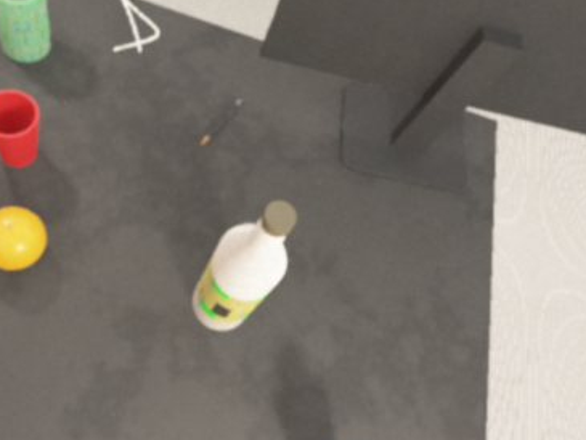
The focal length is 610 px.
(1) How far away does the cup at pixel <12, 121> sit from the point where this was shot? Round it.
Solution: 0.79 meters from the camera.
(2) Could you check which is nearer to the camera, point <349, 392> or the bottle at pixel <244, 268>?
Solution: The bottle at pixel <244, 268> is nearer the lens.
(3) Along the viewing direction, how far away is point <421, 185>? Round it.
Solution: I'd say 0.99 meters.
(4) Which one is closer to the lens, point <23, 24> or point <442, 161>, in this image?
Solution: The closer one is point <23, 24>.
